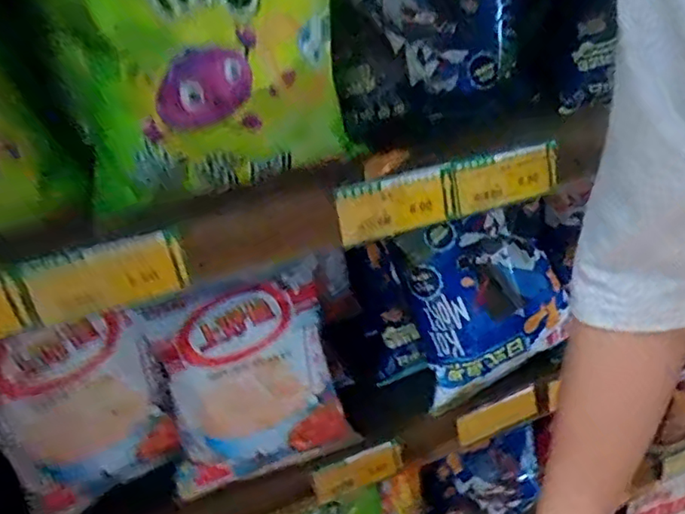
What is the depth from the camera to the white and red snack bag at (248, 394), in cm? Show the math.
Edges: (219, 282), (265, 475)
Real span across the line of sight: about 17.4 cm
Apparent span = sqrt((265 - 219)^2 + (475 - 282)^2) = 198 px
Focal length: about 600 px
Distance from the camera = focal length * real span / apparent span = 600 * 17.4 / 198 = 52.7 cm
